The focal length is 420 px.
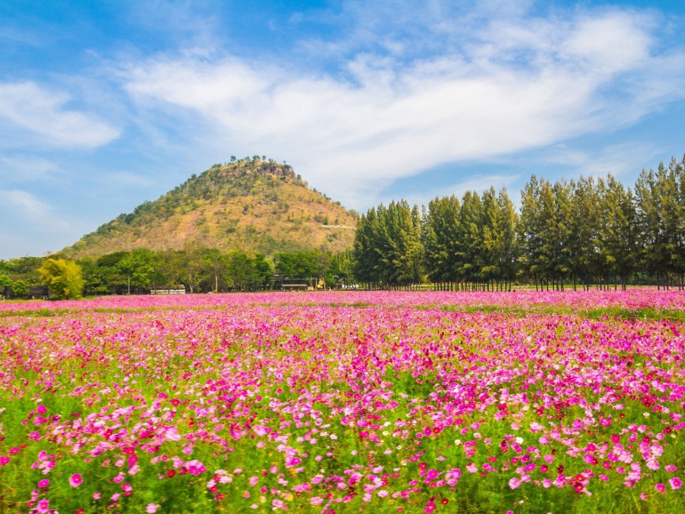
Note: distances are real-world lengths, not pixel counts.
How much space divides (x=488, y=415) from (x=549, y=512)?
167cm

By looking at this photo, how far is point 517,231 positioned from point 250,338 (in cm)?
4846

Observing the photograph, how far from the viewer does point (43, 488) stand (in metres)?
3.87

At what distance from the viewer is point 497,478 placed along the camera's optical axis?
410 cm

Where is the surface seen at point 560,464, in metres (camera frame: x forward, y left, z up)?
(4.19, -2.14, -2.04)

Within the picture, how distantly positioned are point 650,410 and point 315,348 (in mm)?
6030

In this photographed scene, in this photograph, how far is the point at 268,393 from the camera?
638 centimetres

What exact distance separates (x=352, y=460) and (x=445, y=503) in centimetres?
134

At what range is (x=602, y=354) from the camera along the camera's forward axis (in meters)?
7.62

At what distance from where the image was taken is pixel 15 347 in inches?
399

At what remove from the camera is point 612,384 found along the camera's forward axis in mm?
6390

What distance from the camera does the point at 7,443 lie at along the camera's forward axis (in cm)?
481

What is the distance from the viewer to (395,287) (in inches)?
3145

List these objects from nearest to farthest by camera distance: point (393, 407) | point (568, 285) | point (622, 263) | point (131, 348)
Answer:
point (393, 407)
point (131, 348)
point (622, 263)
point (568, 285)

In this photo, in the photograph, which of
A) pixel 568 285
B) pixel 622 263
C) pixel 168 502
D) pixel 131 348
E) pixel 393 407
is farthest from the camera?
pixel 568 285

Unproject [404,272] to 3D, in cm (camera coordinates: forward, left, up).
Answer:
(6831, -1004, -248)

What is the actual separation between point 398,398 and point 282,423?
7.92ft

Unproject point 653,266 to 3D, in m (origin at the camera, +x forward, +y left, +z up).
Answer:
(44.25, -32.04, -1.05)

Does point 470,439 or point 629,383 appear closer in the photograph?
point 470,439

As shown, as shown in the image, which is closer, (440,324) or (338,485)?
(338,485)

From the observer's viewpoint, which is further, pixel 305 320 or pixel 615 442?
pixel 305 320

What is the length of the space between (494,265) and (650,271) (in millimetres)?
15794

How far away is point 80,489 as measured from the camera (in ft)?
12.2
